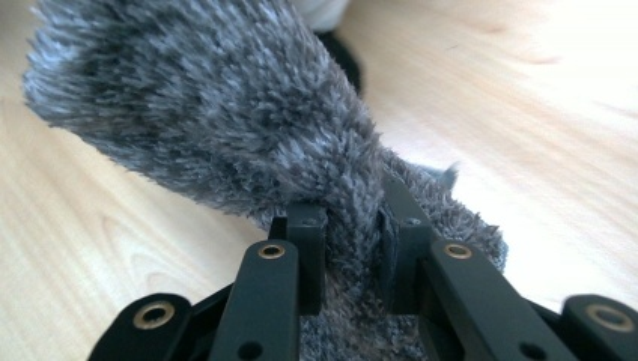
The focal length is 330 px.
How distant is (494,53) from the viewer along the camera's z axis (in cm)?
17.5

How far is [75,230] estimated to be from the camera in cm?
18.6

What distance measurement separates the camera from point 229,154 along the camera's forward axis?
9.0cm

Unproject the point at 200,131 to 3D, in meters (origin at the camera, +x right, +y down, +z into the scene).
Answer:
(-0.030, -0.012, 0.084)

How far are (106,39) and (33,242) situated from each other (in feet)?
0.592

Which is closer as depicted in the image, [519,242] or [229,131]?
[229,131]

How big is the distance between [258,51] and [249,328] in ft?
0.187

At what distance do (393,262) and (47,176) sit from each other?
0.222 metres

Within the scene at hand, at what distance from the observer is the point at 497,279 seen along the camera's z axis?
61 millimetres

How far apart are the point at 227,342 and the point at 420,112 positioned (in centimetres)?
15.4

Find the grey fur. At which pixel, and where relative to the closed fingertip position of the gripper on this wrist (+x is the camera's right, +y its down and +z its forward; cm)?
[226,113], offset (-3.1, -2.3, -3.3)

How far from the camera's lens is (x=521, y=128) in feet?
0.532

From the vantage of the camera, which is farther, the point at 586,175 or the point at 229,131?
the point at 586,175

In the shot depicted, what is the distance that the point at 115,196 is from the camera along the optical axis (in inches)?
7.39

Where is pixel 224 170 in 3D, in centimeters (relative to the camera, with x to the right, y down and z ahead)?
(-2.7, -0.3, 9.5)

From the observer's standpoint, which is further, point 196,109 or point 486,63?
point 486,63

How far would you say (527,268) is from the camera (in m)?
0.145

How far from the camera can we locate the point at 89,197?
190mm
